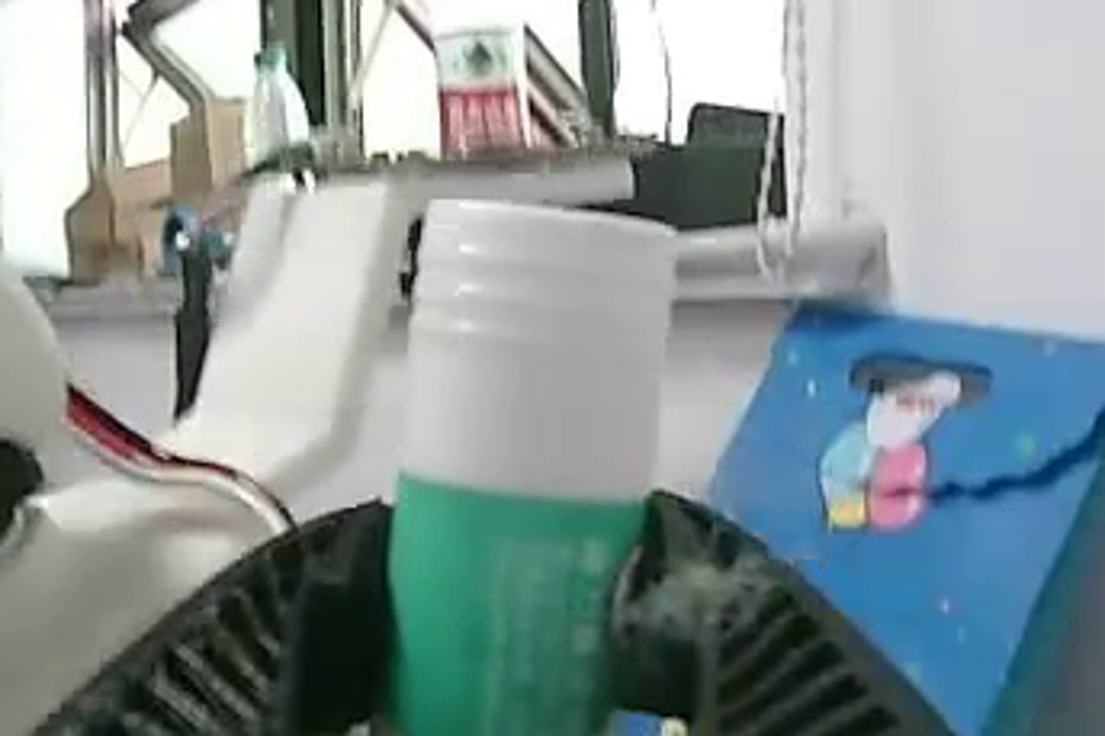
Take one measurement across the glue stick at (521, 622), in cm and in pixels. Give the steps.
Actual size: about 1.6 cm
Endpoints: (397, 609), (605, 631)
Size in the image = sqrt((605 - 397)^2 + (631 - 609)^2) = 209 px
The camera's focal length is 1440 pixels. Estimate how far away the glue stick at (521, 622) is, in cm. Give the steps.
Distance from the camera = focal length * actual size / size in the image = 1440 * 1.6 / 209 = 11.0 cm
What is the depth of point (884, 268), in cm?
63.3
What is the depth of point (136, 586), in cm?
15.1
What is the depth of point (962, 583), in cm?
52.3
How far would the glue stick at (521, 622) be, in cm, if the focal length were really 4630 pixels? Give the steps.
Distance from the camera = focal length * actual size / size in the image = 4630 * 1.6 / 209 = 35.4 cm
